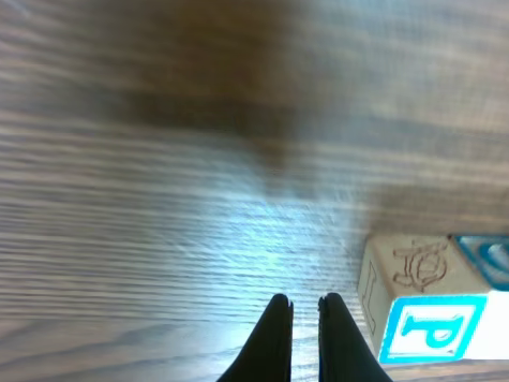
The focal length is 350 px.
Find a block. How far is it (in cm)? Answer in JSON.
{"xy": [469, 296], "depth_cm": 10.2}
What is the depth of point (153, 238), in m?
0.119
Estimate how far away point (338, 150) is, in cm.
10.9
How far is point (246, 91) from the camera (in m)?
0.098
